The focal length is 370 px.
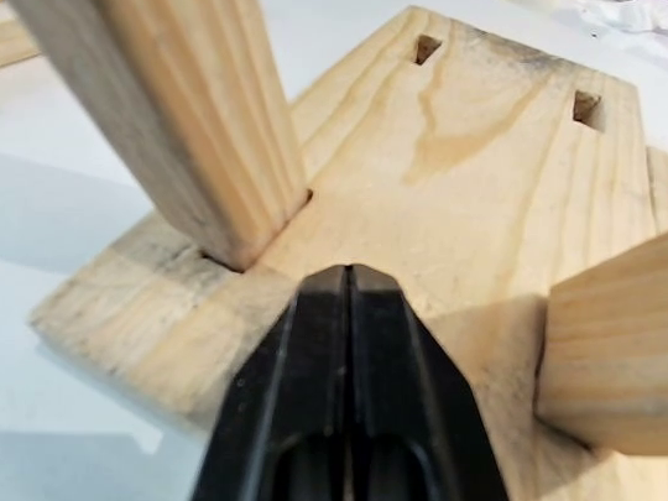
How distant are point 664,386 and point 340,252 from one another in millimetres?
73

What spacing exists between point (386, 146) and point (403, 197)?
1.02 inches

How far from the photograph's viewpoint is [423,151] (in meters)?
0.14

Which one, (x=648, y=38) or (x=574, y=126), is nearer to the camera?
(x=574, y=126)

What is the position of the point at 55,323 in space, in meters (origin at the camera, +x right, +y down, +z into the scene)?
(-0.064, 0.017, 0.086)

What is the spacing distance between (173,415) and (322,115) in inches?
4.39

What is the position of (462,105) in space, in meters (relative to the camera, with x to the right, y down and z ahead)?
(0.054, -0.061, 0.162)

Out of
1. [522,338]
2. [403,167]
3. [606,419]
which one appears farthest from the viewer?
[403,167]

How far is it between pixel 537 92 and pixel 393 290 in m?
0.15

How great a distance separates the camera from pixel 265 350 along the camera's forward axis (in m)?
0.07

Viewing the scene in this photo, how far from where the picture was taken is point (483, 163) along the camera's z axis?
0.457 feet

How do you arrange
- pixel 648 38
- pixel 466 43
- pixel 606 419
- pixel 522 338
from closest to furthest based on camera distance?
1. pixel 606 419
2. pixel 522 338
3. pixel 466 43
4. pixel 648 38

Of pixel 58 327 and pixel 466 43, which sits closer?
pixel 58 327

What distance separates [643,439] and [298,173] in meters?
0.10

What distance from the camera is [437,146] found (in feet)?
0.47

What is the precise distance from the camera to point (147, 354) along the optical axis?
0.08 metres

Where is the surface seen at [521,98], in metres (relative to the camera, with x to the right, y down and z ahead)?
(0.085, -0.069, 0.173)

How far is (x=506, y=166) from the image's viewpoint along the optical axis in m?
0.14

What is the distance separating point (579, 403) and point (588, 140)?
12.5 cm

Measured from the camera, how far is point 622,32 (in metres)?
0.34

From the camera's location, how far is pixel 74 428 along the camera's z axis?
8.1cm

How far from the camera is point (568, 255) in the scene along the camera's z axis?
0.383 ft
